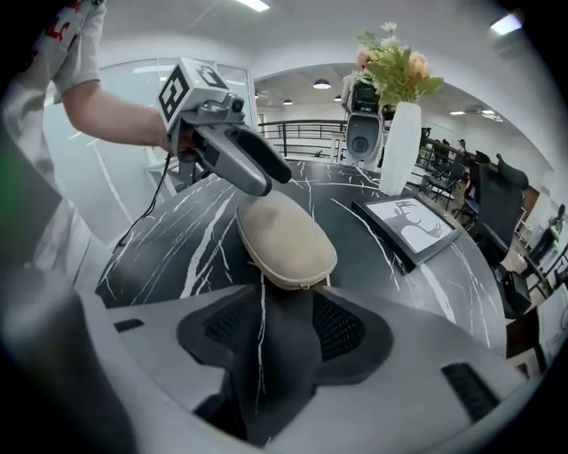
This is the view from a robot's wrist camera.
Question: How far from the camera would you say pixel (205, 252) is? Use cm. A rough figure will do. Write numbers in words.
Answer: seventeen centimetres

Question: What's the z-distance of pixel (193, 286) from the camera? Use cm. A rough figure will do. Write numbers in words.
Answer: thirteen centimetres

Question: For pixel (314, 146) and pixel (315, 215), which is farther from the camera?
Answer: pixel (314, 146)

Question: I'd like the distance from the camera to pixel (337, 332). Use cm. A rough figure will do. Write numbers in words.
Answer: seven centimetres

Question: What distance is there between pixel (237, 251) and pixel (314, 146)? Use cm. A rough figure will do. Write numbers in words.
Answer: three hundred eighty-four centimetres

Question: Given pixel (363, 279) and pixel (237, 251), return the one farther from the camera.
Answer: pixel (237, 251)

